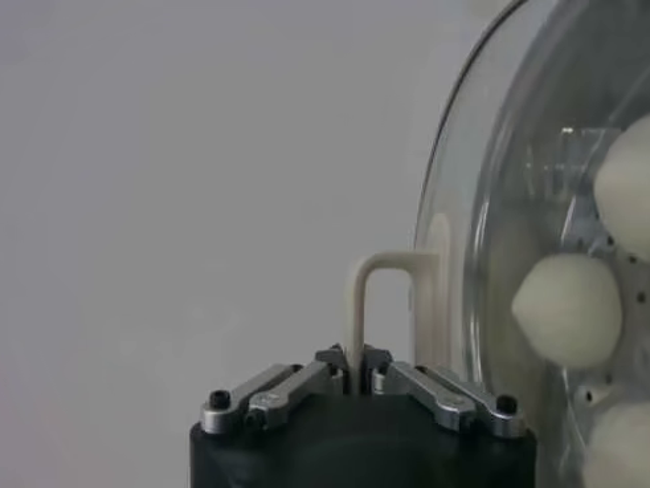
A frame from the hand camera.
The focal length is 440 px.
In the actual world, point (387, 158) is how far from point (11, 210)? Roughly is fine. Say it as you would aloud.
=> forty-five centimetres
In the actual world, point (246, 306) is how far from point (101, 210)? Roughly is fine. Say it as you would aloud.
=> twenty-one centimetres
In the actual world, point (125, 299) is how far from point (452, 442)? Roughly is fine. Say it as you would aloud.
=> forty-eight centimetres
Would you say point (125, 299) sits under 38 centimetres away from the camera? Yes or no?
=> no
